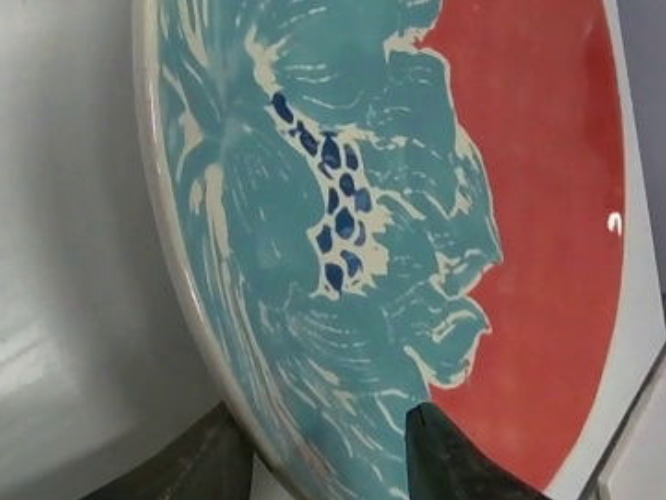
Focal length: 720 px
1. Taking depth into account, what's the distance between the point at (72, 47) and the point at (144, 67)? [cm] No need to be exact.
2
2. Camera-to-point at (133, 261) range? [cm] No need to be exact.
14
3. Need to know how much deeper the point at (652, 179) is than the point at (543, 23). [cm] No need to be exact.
20
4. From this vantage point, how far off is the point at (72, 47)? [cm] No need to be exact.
13
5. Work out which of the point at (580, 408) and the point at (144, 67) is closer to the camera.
point at (144, 67)
